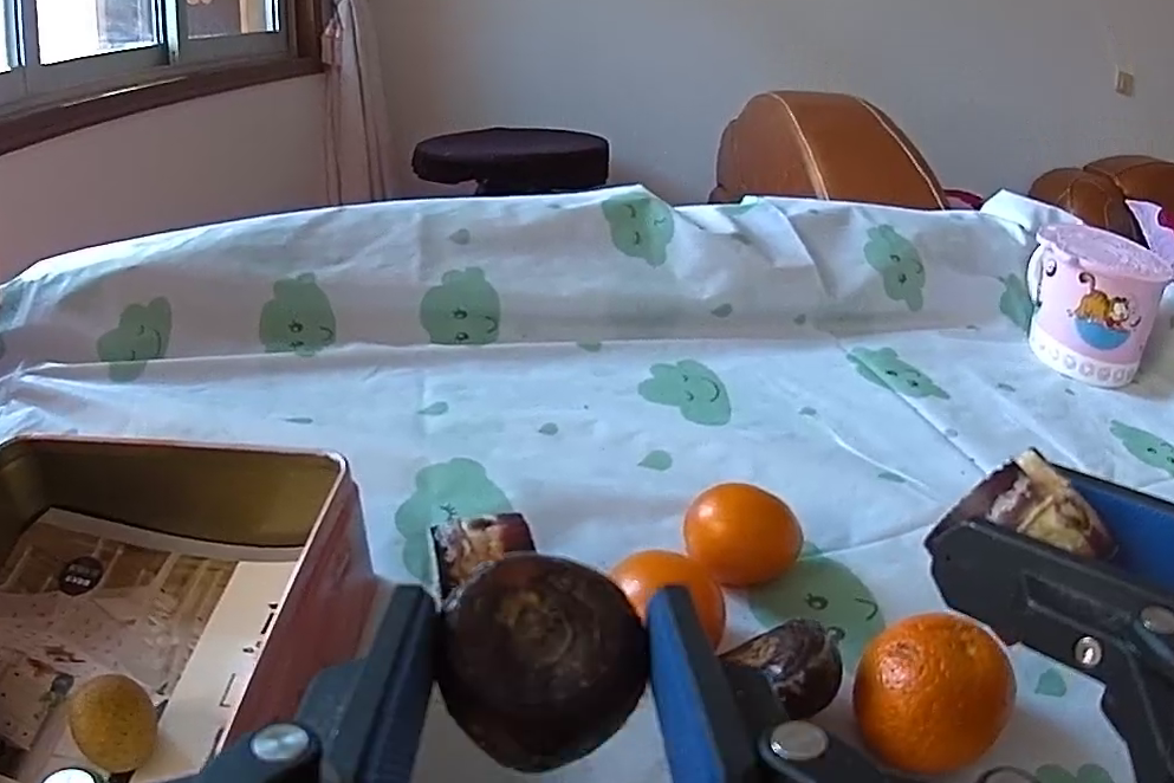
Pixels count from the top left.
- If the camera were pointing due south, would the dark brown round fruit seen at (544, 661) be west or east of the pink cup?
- East.
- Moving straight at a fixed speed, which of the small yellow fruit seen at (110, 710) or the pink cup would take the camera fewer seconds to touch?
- The small yellow fruit.
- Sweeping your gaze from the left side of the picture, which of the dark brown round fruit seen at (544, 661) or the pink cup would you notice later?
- The pink cup.
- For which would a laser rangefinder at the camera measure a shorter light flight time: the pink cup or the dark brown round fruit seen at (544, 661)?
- The dark brown round fruit.
